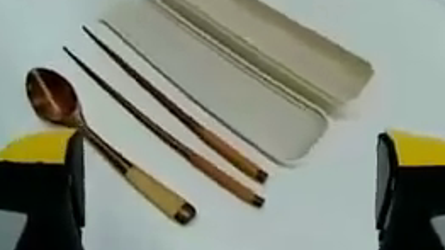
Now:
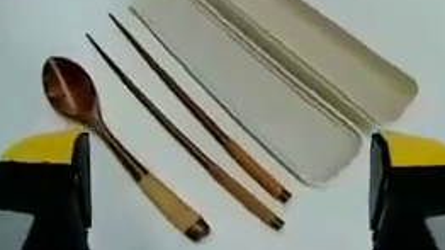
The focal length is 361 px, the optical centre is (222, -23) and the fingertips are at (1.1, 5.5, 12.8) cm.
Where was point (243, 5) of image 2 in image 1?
[208, 11]
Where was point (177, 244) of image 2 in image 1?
[165, 228]
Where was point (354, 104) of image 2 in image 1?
[317, 89]
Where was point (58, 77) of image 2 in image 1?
[41, 86]
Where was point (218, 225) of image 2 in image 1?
[202, 208]
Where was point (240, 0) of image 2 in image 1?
[204, 6]
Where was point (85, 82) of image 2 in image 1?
[66, 89]
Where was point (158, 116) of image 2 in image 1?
[137, 115]
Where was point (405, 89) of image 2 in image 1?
[361, 71]
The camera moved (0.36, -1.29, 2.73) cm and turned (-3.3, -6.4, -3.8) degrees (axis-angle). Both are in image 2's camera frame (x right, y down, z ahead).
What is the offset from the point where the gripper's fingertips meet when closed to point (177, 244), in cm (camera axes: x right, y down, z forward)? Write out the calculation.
Match in image 1: (165, 228)
Lens distortion: too large to triangulate
Depth by eye ≈ 17.6 cm
Right of the camera ≈ -2.8 cm
Down from the camera ≈ 16.5 cm
Offset = (right, down, depth) - fingertips = (-2.8, 16.5, 17.6) - (1.1, 5.5, 12.8) = (-3.9, 11.0, 4.8) cm
Between the fingers? no
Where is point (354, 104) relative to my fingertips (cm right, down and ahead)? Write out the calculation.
Match in image 1: (317, 89)
Lens distortion: too large to triangulate
Depth by eye ≈ 23.7 cm
Right of the camera ≈ 9.5 cm
Down from the camera ≈ 9.2 cm
Offset = (right, down, depth) - fingertips = (9.5, 9.2, 23.7) - (1.1, 5.5, 12.8) = (8.4, 3.7, 10.9) cm
Between the fingers? no
